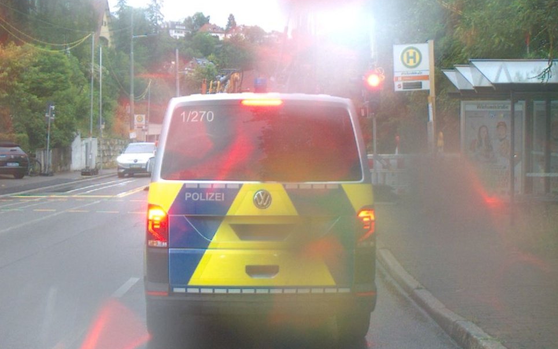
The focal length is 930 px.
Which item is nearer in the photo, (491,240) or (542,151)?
(491,240)

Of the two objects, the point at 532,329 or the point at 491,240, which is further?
the point at 491,240

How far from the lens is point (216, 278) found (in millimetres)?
6967

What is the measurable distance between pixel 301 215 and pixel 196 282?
3.02ft

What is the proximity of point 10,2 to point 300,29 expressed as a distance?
19.1 meters

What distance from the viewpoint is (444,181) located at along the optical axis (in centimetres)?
2320

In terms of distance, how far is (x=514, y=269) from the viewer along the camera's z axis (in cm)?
1114

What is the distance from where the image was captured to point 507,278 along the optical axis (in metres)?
10.6

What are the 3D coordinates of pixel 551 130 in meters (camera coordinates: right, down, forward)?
(5.10, -0.78, 17.69)

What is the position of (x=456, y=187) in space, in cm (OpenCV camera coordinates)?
(427, 31, 2270)

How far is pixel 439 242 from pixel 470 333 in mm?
6783

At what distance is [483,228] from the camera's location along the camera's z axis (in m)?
16.1

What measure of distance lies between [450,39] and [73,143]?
80.1 feet

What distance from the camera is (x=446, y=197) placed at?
74.2ft

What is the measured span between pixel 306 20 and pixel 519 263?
47609mm

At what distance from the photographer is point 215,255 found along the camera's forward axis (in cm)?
698

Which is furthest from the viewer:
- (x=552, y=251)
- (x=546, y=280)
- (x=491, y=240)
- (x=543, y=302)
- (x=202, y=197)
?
(x=491, y=240)

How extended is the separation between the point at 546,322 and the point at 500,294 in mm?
1744

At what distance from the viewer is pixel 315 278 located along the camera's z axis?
7.01 metres

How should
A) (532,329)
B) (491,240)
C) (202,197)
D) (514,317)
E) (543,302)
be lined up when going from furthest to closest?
(491,240) > (543,302) > (514,317) > (532,329) > (202,197)

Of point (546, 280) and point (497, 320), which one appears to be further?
point (546, 280)

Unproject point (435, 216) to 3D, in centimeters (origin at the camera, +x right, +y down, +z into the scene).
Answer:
(300, 77, 1814)

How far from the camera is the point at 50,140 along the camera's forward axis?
39.8 m
